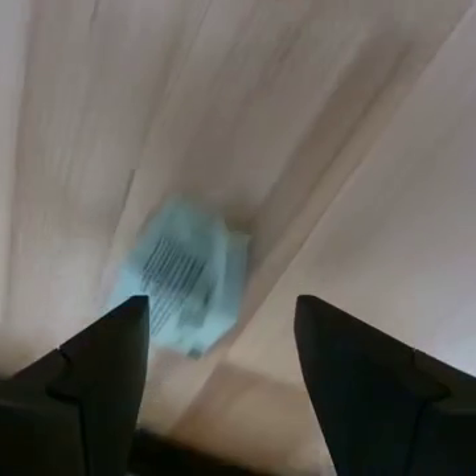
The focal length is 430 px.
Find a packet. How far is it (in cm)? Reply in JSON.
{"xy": [181, 275], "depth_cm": 12.0}
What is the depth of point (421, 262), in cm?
10.8
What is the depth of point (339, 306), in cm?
12.1
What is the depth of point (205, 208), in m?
0.11
